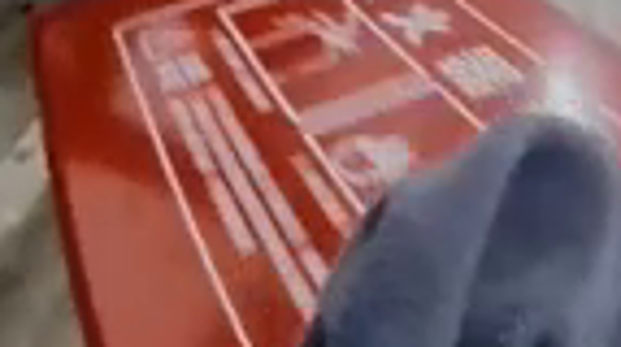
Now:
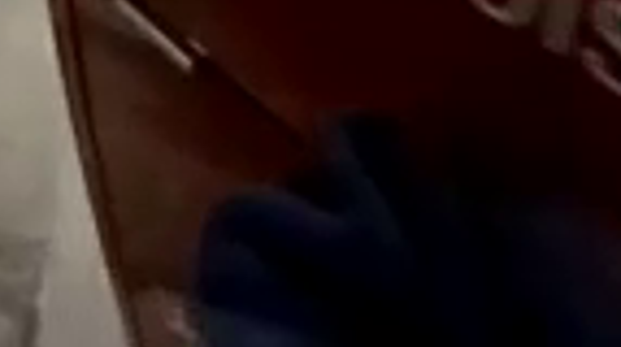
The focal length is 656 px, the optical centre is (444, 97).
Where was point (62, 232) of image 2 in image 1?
out of view
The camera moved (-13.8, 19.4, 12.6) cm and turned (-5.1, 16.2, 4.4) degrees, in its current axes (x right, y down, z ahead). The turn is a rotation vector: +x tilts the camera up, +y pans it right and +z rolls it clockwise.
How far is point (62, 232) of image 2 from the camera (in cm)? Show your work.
In image 1: out of view, so can't triangulate
Depth by eye ≈ 47.2 cm
